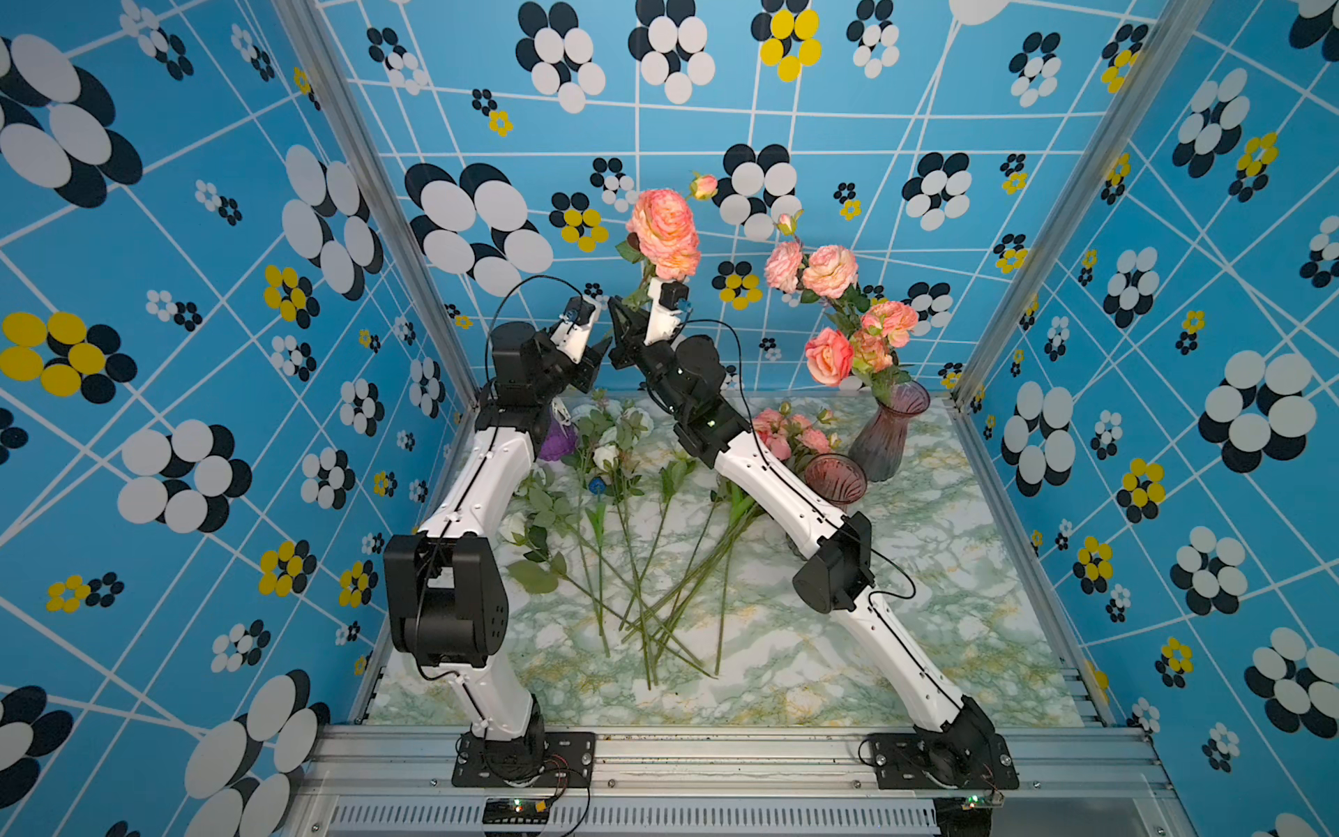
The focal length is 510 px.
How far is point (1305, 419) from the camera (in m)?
0.569
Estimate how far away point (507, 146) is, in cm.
84.3
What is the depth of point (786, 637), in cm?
87.1
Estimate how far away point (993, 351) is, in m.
1.133
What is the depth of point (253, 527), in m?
0.654
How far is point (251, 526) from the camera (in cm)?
65.5
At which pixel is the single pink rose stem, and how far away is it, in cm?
(830, 356), 68.3 cm
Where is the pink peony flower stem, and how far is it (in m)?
(823, 273), 0.749 m
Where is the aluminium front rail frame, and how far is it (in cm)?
(388, 782), 74.8 cm
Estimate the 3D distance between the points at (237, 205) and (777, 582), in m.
0.950
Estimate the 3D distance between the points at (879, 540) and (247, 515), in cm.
98.9
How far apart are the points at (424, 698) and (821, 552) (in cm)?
66.7
